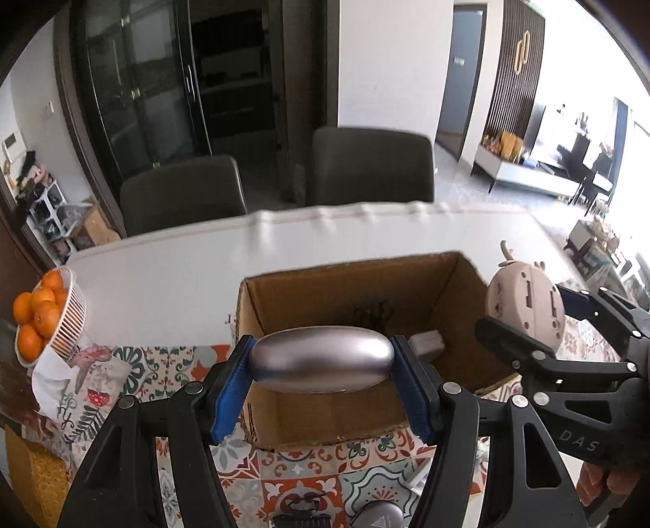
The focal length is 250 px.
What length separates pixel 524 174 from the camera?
1818mm

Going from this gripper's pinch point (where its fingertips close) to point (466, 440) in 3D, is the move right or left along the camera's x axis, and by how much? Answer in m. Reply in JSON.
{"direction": "right", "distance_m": 0.038}

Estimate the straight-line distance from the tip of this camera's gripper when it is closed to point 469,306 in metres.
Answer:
0.196

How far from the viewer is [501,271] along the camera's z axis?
129 millimetres

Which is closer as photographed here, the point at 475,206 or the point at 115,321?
the point at 115,321

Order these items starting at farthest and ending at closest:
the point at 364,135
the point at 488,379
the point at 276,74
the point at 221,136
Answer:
the point at 221,136 → the point at 276,74 → the point at 364,135 → the point at 488,379

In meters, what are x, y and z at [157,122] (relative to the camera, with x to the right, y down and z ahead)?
(-0.949, -0.880, 0.995)

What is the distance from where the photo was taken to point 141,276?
0.422 m

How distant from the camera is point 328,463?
239mm

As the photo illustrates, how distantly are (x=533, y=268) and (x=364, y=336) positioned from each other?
0.125 meters

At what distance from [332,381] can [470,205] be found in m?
0.664

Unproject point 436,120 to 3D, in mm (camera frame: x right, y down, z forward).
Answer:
(670, -914, 1146)

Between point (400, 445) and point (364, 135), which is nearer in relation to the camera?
point (400, 445)

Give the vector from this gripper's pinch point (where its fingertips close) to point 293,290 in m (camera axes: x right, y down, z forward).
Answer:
(-0.027, -0.021, 0.108)

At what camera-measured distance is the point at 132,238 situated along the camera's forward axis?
0.500m

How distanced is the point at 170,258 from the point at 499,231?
2.530 feet

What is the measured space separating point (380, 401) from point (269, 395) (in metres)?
0.138

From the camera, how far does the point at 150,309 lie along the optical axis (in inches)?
14.70

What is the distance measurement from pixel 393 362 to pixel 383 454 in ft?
0.776

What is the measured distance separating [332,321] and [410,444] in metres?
0.193

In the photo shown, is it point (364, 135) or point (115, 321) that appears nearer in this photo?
point (115, 321)

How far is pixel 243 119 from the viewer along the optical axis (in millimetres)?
2571

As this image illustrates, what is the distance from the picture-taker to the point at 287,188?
166.8cm

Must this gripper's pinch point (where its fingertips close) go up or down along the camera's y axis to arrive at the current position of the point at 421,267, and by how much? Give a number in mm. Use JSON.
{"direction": "up", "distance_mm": 44}

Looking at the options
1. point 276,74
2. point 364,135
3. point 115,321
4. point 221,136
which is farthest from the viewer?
point 221,136

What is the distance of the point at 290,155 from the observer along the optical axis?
1465 mm

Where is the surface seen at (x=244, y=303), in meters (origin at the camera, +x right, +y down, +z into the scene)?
(-0.069, 0.024, 0.214)
